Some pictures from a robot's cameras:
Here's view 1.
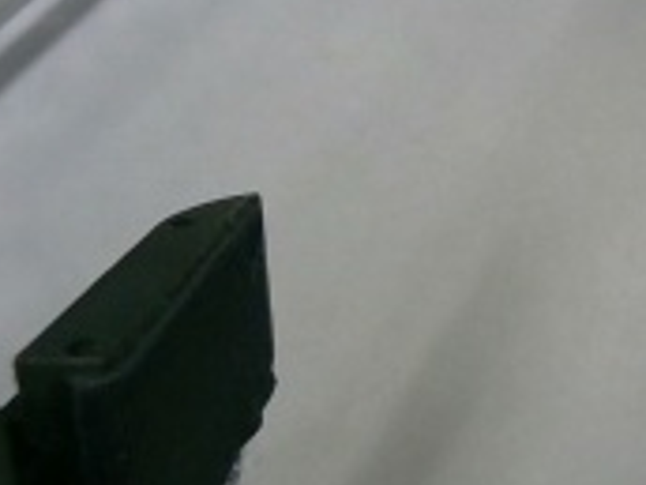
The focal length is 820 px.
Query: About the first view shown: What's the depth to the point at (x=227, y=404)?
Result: 3.5 inches
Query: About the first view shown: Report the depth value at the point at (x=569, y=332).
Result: 6.6 inches
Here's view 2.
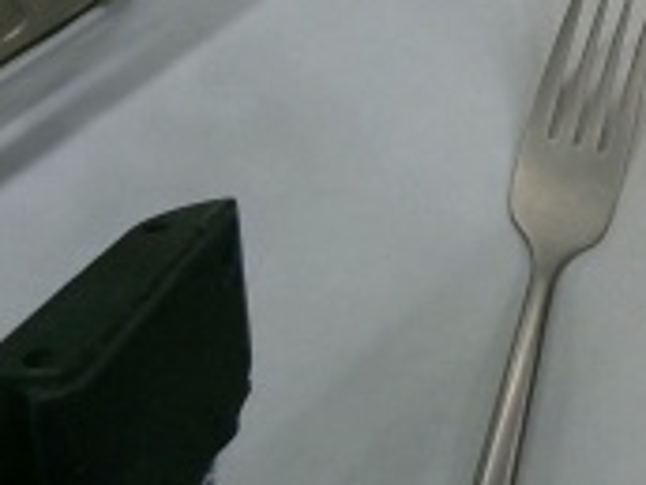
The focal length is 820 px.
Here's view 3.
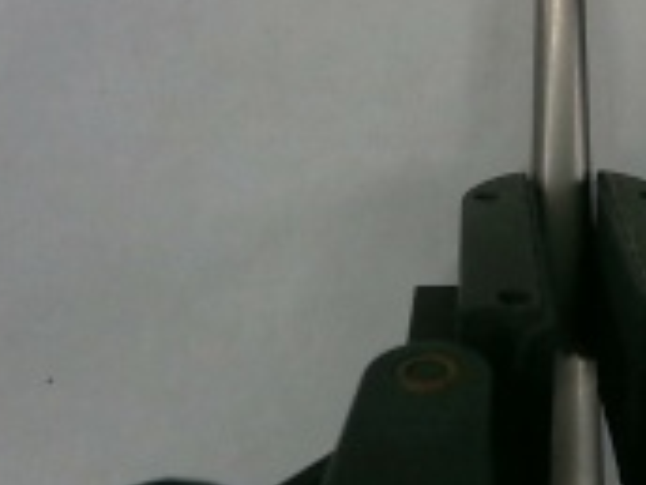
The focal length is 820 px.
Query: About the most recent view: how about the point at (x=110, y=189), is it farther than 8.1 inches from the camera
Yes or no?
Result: no
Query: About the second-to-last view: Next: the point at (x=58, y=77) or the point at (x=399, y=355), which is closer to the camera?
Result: the point at (x=399, y=355)
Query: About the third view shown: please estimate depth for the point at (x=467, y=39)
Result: 4.3 inches
